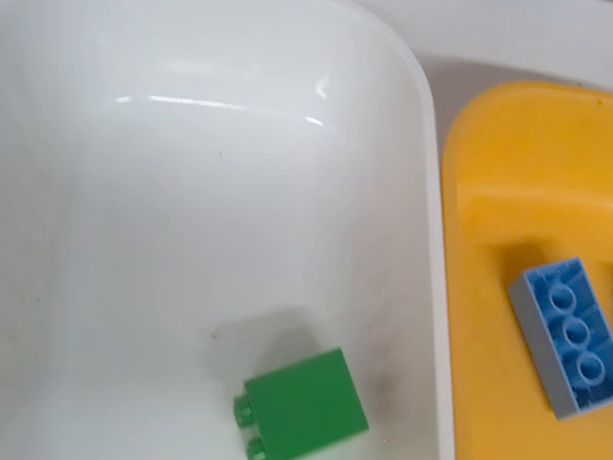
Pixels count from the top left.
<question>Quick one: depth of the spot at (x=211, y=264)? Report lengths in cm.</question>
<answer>Looks like 25.5 cm.</answer>
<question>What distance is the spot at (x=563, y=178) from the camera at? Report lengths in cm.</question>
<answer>Around 27.7 cm.</answer>
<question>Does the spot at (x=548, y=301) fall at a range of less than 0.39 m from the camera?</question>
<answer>yes</answer>
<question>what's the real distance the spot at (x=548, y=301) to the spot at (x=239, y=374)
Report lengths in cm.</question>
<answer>roughly 14.0 cm</answer>
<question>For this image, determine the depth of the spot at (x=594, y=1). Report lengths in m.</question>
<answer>0.363 m or so.</answer>
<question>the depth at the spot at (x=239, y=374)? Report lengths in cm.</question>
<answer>It's about 23.5 cm away.</answer>
